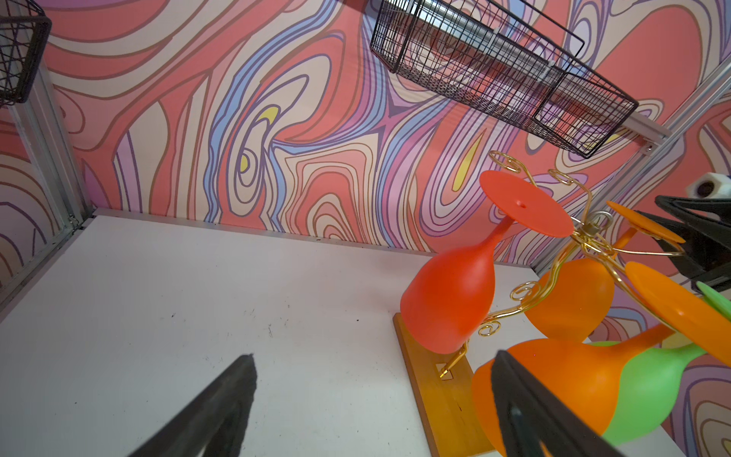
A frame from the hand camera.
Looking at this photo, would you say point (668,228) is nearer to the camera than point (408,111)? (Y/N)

Y.

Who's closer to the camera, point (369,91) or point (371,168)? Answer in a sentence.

In the depth comparison of point (369,91) and point (371,168), the closer one is point (369,91).

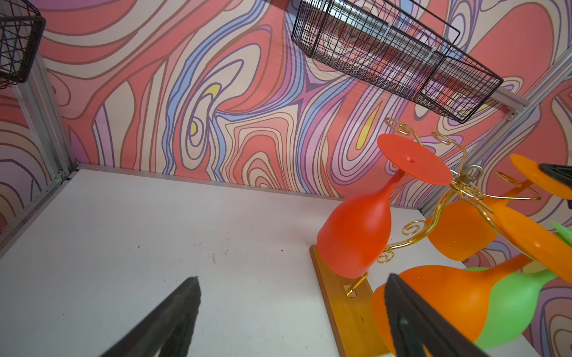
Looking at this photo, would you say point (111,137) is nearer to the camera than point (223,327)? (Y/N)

N.

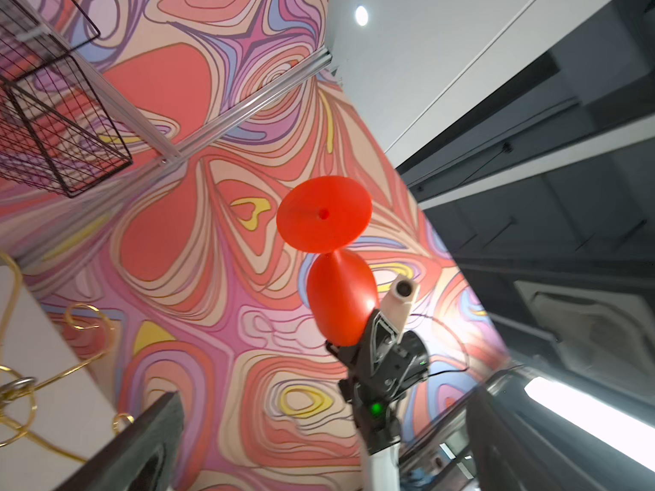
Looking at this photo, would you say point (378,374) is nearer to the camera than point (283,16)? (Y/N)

Y.

